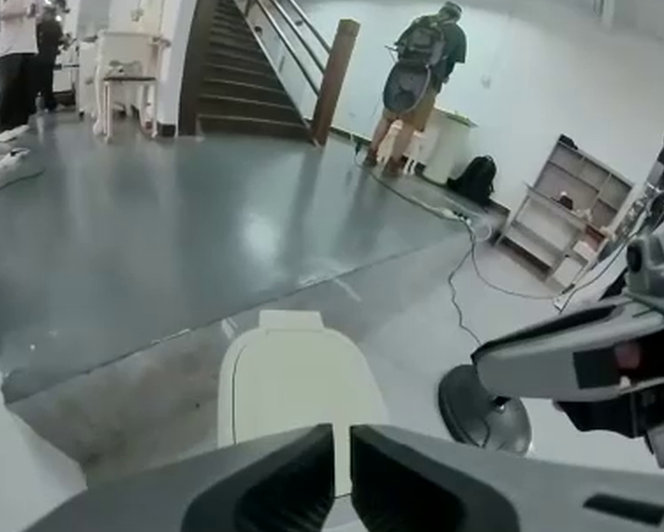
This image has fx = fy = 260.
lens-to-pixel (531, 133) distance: 2.23 m
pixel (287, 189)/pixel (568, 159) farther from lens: Pixel (568, 159)
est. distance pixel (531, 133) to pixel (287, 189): 2.68 m
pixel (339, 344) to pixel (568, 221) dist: 2.97 m
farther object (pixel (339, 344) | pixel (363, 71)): Pixel (363, 71)
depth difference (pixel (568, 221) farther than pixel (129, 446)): 1.66 m
